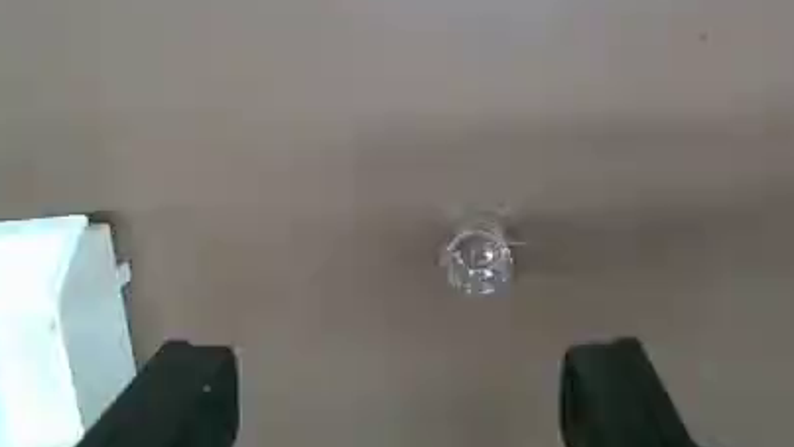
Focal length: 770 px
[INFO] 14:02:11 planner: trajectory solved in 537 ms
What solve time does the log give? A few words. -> 537 ms
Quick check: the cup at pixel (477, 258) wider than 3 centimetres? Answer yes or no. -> yes
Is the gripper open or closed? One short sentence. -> The gripper is open.
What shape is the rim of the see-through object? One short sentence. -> Its rim is round.
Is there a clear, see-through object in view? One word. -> Yes
